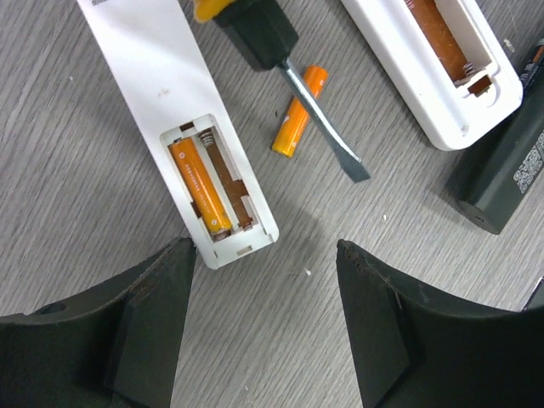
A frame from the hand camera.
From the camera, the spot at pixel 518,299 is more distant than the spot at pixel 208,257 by 2 inches.
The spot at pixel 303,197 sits 7 inches from the camera.
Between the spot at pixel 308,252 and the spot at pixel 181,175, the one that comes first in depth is the spot at pixel 181,175.
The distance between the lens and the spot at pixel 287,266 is 7 inches.
